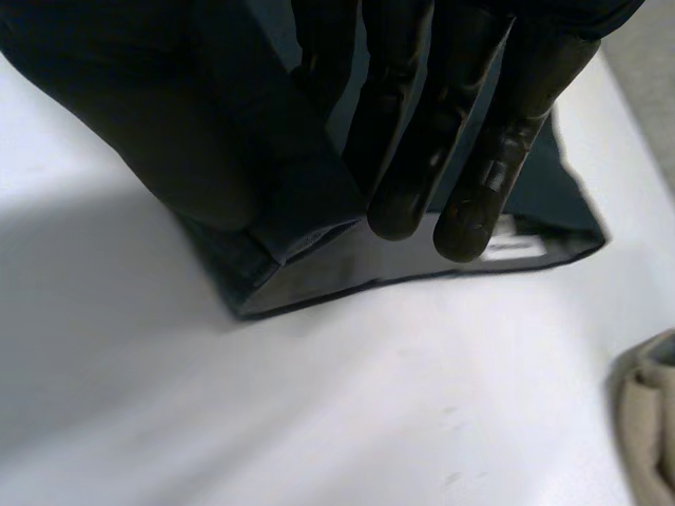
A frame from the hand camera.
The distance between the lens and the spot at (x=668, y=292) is 46.7 centimetres.
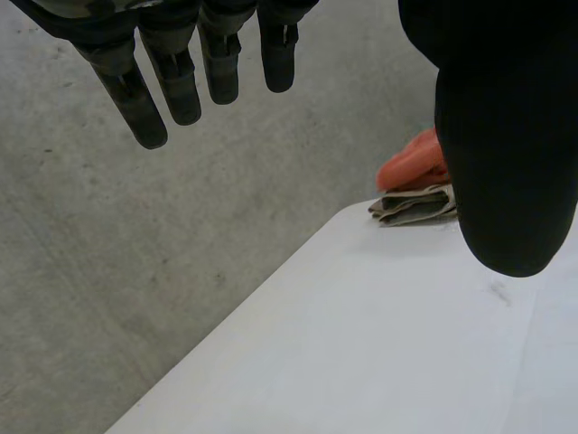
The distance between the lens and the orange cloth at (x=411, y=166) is 62.9 centimetres.
